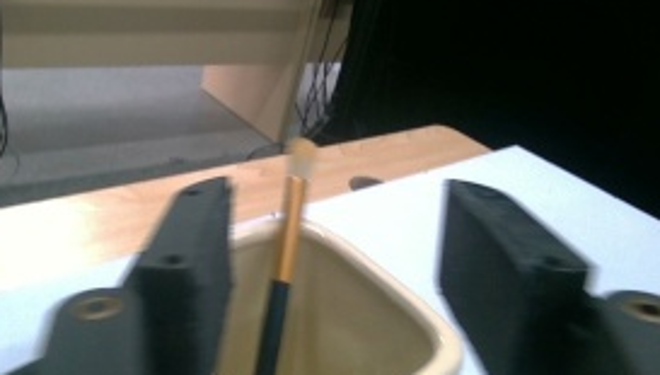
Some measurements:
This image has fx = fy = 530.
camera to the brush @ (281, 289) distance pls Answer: About 18.8cm
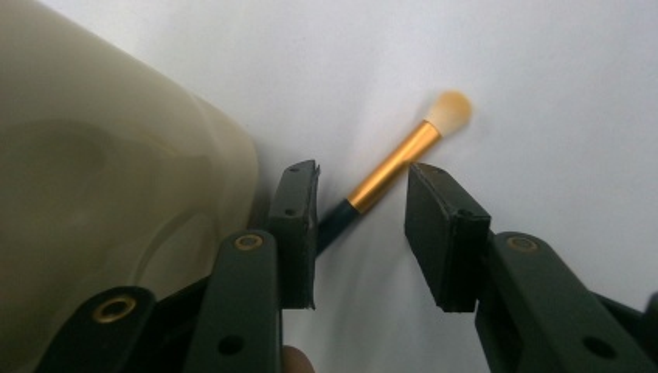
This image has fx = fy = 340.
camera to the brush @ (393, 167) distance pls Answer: About 11.3cm
